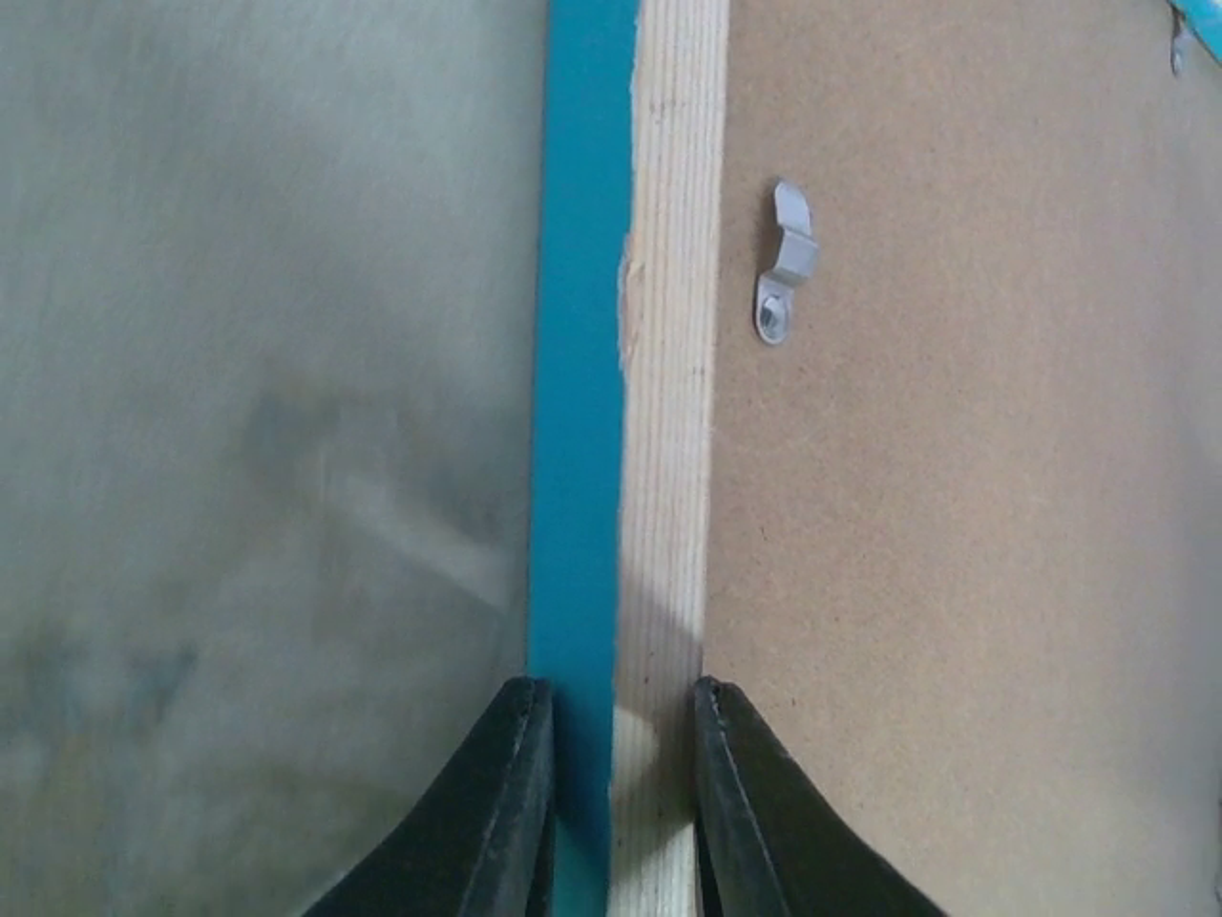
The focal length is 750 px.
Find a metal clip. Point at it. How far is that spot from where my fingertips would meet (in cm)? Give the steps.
Where the fingertips would meet: at (623, 725), depth ≈ 9.5 cm
Metal clip: at (799, 249), depth ≈ 12.0 cm
Ahead = object depth − fingertip depth = 12.0 − 9.5 = 2.5 cm
Right of the fingertips ≈ 2.9 cm
Down from the fingertips ≈ -6.8 cm
Straight-line distance = √(ahead² + right² + down²) = √(2.5² + 2.9² + (-6.8)²) = 7.8 cm
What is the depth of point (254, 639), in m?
0.079
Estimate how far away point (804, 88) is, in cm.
12.4
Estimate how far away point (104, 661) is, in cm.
7.0
